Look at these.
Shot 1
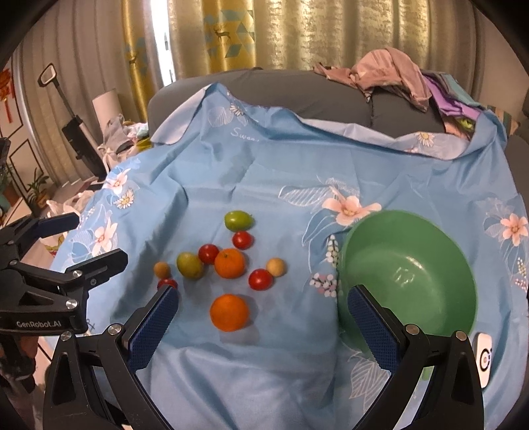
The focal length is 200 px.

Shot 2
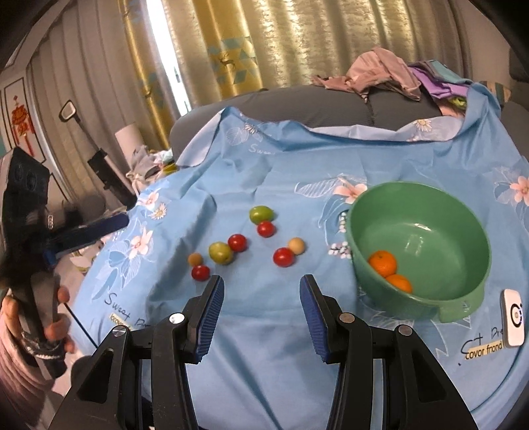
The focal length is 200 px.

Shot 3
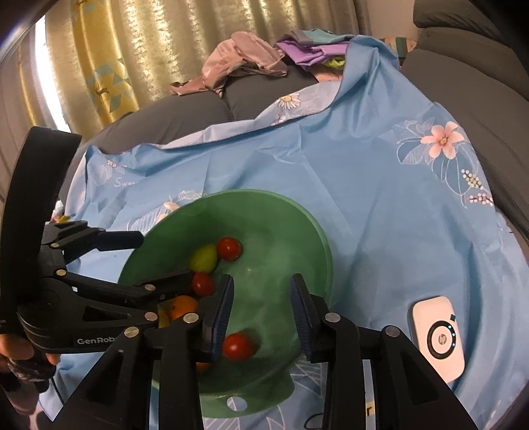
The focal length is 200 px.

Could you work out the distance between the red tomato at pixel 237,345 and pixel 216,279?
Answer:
9.6cm
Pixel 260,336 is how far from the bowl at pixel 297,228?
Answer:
11.0cm
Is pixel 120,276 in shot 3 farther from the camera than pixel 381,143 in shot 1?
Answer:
Nope
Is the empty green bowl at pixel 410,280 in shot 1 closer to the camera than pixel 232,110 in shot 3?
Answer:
Yep
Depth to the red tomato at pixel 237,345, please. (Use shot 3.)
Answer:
15.2cm
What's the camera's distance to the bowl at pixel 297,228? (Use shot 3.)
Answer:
18.9cm
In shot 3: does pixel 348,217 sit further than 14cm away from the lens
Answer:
Yep
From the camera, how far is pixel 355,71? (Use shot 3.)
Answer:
35.6cm
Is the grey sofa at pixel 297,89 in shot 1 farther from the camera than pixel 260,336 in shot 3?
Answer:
Yep
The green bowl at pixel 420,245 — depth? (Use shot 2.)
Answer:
24.3cm
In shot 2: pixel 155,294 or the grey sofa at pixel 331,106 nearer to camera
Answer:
Pixel 155,294
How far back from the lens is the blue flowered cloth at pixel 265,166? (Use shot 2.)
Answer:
52.4cm
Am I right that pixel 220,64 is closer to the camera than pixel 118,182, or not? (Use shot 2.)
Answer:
Yep
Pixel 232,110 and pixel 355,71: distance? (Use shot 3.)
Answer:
35.7cm
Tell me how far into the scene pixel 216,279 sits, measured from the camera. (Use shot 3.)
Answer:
23.2cm
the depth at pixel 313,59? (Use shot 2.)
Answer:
74.7cm
